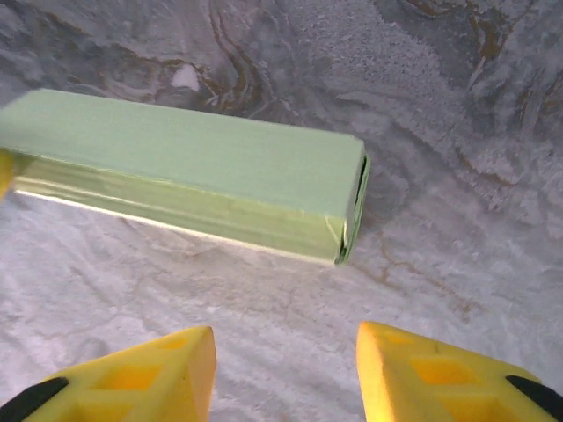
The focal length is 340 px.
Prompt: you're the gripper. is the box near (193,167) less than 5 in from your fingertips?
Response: yes

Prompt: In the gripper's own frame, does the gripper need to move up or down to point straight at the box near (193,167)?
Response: up

